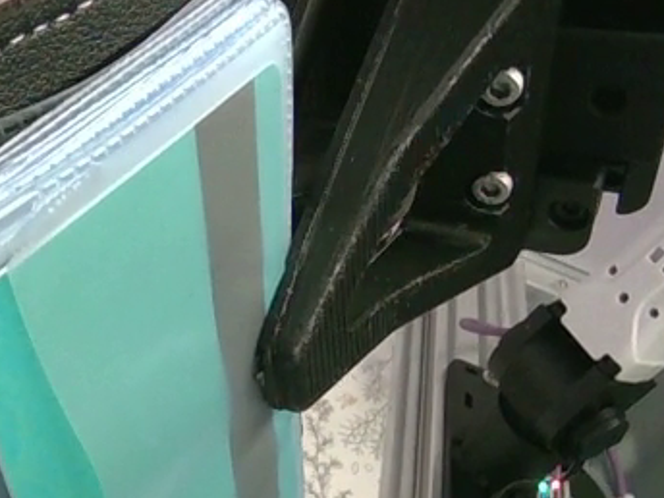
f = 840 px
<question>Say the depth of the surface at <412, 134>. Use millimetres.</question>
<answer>about 130 mm</answer>
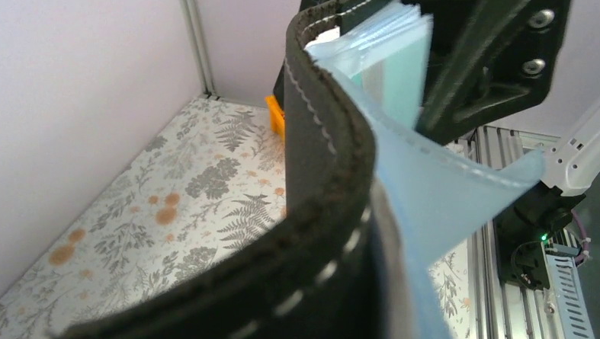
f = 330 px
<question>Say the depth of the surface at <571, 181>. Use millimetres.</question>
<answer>about 436 mm</answer>
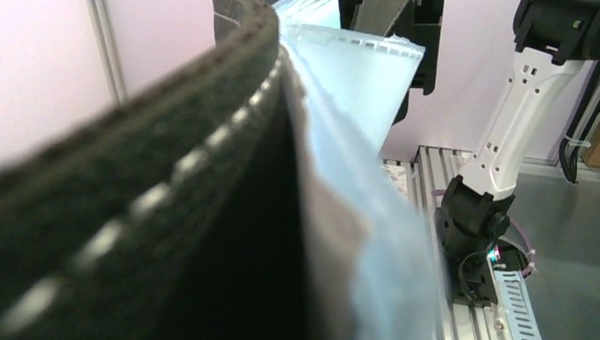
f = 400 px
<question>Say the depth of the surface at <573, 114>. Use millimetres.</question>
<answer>about 807 mm</answer>
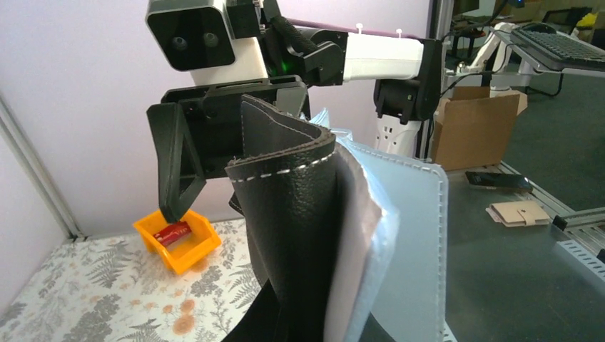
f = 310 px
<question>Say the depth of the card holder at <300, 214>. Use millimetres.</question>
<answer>about 60 mm</answer>
